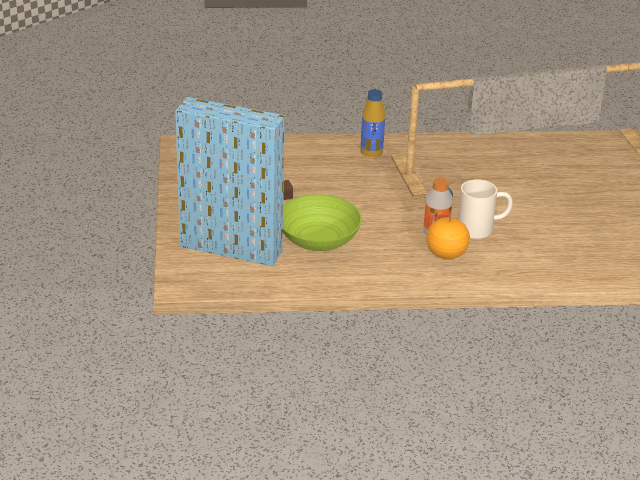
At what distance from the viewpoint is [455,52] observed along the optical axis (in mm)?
5140

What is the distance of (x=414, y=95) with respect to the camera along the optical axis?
279.2 cm

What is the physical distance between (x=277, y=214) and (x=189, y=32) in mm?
2741

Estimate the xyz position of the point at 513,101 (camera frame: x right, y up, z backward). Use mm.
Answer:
(393, 281, -2853)

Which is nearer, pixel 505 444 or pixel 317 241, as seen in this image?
pixel 317 241

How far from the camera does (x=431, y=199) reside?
269.2cm

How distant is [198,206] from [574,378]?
1.43 metres

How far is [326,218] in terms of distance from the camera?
2.75 metres

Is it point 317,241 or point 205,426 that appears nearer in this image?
point 317,241

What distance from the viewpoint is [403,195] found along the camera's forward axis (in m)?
2.85

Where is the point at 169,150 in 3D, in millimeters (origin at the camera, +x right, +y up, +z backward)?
(-318, 189, -2972)

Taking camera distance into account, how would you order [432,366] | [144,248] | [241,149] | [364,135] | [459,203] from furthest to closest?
[144,248] → [432,366] → [364,135] → [459,203] → [241,149]

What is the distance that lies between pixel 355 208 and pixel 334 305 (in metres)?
0.24

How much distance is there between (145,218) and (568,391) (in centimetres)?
137.7

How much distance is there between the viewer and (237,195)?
257.4cm

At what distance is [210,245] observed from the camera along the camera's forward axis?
2.66 metres

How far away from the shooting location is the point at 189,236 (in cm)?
266.2

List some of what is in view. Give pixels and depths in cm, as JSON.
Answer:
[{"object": "box", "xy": [230, 180], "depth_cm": 256.0}]
